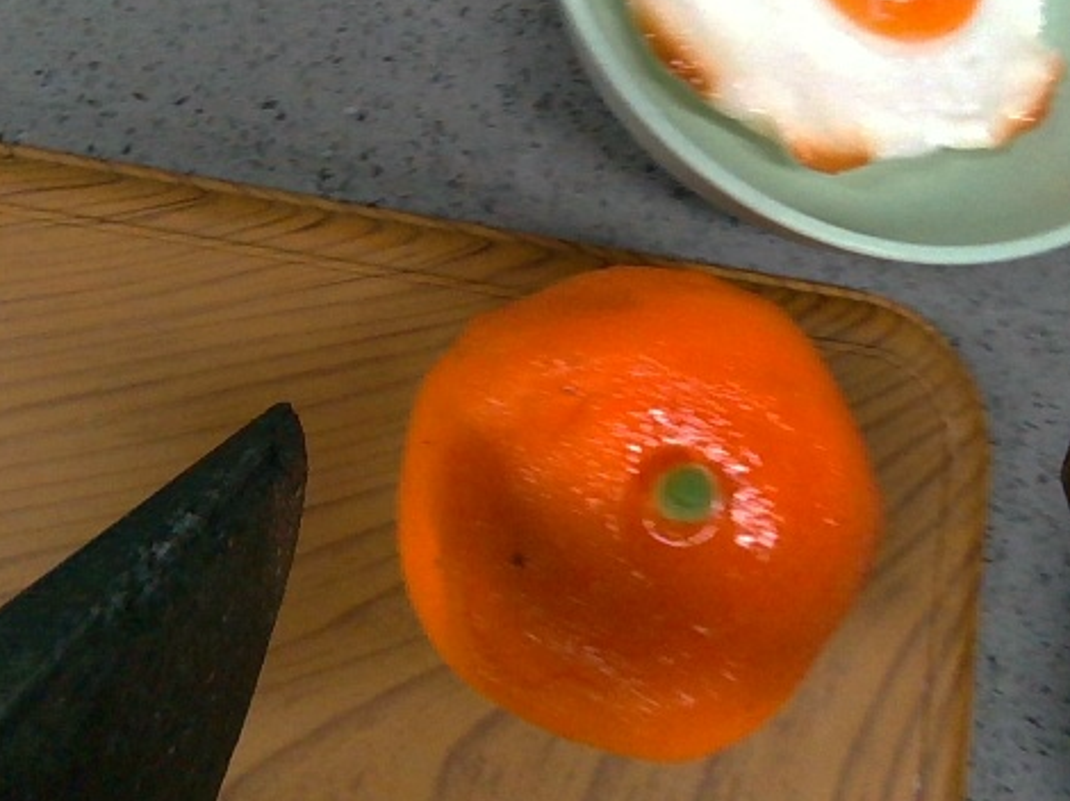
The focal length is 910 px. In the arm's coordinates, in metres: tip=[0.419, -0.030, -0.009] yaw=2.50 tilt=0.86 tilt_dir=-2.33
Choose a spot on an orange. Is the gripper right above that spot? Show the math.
Orange: at (638, 504)
Spot straight below the gripper: (660, 456)
Error right in the picture ≈ -0.003 m
Error up in the picture ≈ -0.006 m
Picture right, in the arm's axes = (cos(yaw), sin(yaw)) = (cos(2.50), sin(2.50)) = (-0.801, 0.598)
Picture up, in the arm's axes = (-sin(yaw), cos(yaw)) = (-0.598, -0.801)
Move = error right · picture right + error up · picture up = -0.003 · (-0.801, 0.598) + (-0.006) · (-0.598, -0.801) = (0.006, 0.003) m
Target = tip + move = (0.419, -0.030) + (0.006, 0.003) = (0.425, -0.027) m
Distance to move = √(0.006² + 0.003²) = 0.007 m
Lined up (within 0.02 m)? 0.007 < 0.02, so yes
